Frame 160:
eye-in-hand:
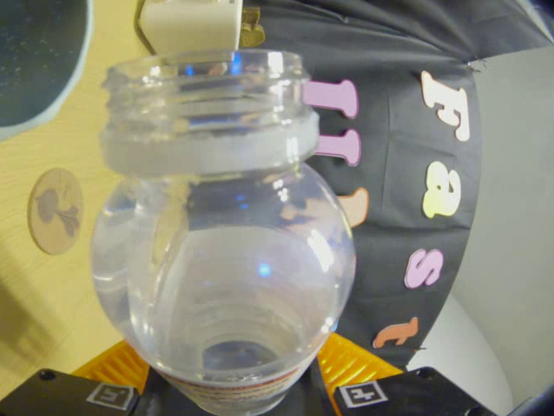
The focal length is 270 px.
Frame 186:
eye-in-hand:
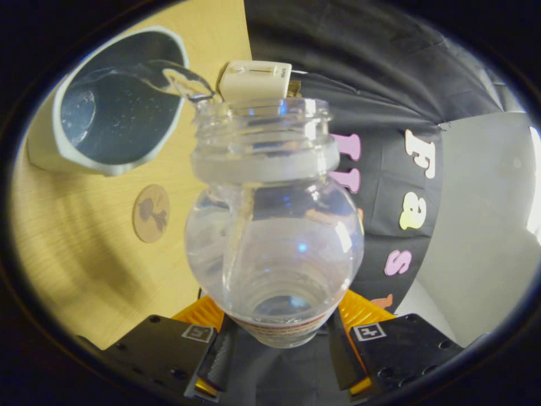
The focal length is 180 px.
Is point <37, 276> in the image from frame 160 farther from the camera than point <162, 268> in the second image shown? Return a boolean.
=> false
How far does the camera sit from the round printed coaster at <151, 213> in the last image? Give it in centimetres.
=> 21.9 cm
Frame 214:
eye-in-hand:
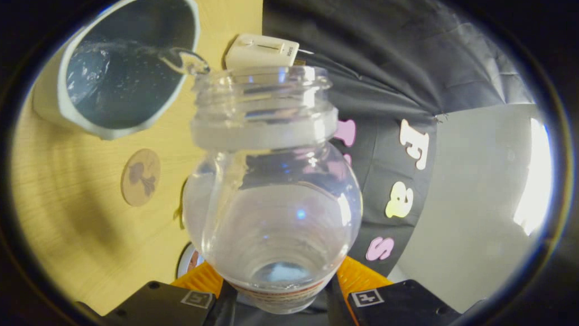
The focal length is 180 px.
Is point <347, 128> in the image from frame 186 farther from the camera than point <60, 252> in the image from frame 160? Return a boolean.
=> true
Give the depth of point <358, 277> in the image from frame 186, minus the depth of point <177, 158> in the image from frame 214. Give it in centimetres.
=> 60.3 cm
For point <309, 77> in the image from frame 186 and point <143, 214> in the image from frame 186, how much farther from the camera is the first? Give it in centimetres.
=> 58.2 cm
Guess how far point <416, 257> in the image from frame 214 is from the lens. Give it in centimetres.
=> 112.0 cm
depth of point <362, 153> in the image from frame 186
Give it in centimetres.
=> 84.8 cm
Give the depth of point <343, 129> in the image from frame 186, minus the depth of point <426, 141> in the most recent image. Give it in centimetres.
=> -26.3 cm
